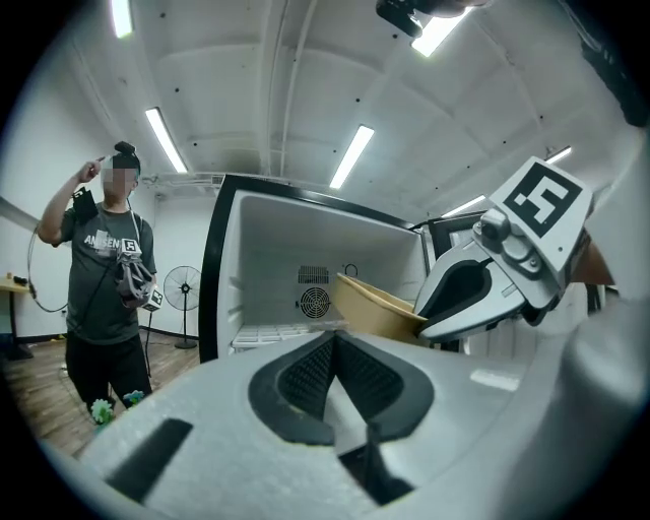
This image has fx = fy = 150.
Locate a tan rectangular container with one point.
(376, 306)
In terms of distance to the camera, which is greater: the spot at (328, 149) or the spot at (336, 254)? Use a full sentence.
Of the spot at (328, 149) and the spot at (336, 254), the more remote from the camera is the spot at (328, 149).
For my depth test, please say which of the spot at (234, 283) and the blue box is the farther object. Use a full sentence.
I don't see a blue box.
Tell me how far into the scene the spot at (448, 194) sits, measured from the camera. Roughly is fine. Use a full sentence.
From where the picture was taken, the spot at (448, 194) is about 12 ft away.
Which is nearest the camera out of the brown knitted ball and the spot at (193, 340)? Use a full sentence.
I can't answer that: there isn't a brown knitted ball in the photo.
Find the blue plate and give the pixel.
I'd need a view that shows the blue plate, and this one doesn't.
